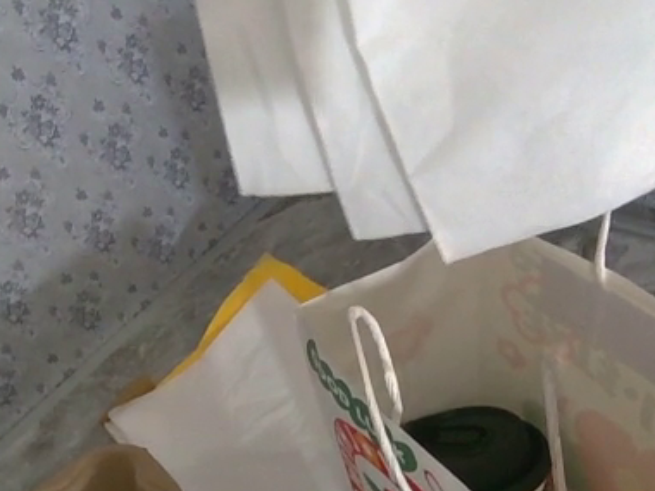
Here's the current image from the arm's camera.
distance from camera to point [245, 37]? [cm]
=> 19.8cm
distance from camera to point [561, 357]? [cm]
=> 35.3cm
distance from camera to point [402, 214]? [cm]
=> 20.3cm
distance from camera to point [588, 83]? [cm]
=> 17.8cm
distance from camera to point [228, 0]? [cm]
=> 19.6cm
